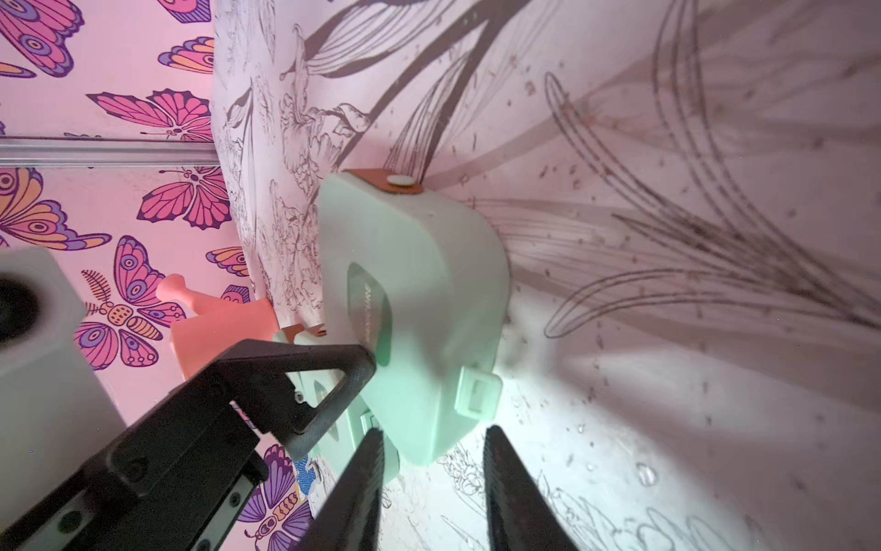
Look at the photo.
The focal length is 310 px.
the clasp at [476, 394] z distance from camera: 11 cm
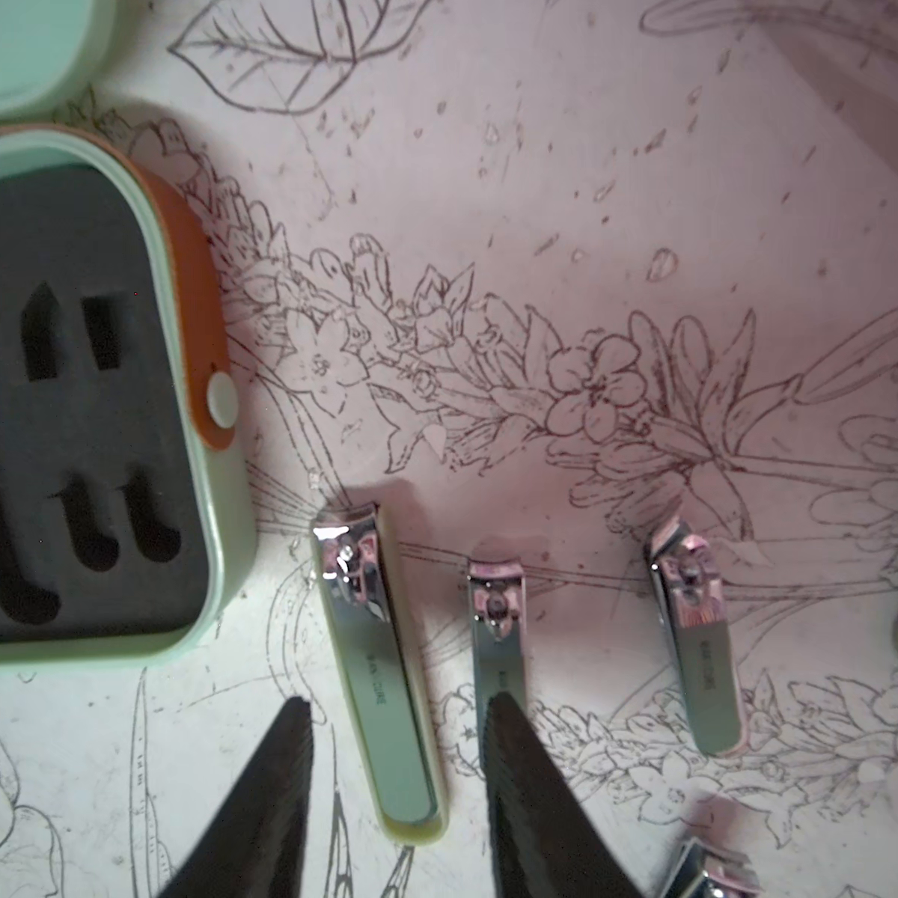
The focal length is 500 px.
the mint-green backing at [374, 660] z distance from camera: 12 cm
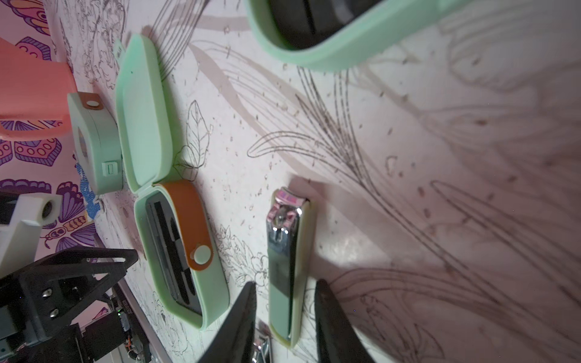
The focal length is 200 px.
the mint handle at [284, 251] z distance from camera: 9 cm
